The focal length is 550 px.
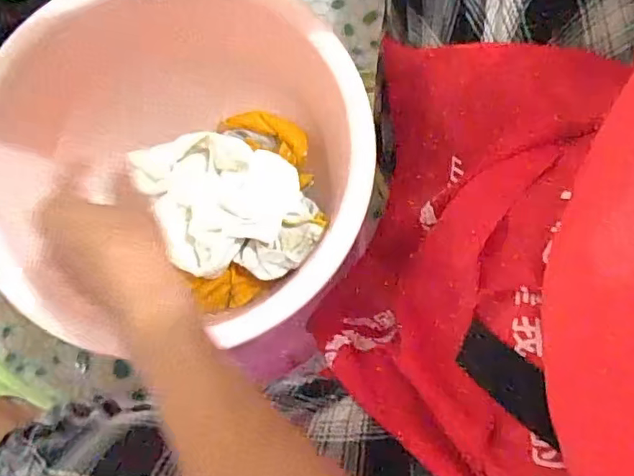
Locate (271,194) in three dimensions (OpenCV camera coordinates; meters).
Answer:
(-0.046, -0.044, 0.557)

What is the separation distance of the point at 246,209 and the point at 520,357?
29.6cm

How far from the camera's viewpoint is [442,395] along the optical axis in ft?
1.239

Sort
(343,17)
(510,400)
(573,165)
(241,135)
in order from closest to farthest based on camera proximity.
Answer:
(510,400), (573,165), (241,135), (343,17)

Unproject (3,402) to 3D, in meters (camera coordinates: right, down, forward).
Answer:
(-0.405, 0.213, 0.714)

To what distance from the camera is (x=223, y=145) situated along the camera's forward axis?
588 mm

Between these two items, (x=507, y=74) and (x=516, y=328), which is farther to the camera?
(x=507, y=74)

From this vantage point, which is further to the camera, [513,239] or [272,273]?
[272,273]

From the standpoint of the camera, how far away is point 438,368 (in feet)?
1.272

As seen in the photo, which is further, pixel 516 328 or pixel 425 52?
pixel 425 52

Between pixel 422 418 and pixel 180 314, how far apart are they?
184 mm

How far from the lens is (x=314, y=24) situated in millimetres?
543

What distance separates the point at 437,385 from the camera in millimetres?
383

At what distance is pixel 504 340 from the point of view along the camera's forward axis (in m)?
0.347

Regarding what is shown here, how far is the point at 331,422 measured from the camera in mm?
406

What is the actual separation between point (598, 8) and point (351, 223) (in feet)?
0.878

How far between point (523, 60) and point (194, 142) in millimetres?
349

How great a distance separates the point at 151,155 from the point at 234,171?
113 millimetres

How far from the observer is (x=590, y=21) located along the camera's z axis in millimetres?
404

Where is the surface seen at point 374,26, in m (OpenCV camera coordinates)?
(0.092, -0.340, 0.886)

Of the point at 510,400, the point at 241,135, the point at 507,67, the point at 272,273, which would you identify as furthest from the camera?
the point at 241,135

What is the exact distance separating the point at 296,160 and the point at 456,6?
25.3cm

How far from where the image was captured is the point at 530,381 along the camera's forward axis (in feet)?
1.062
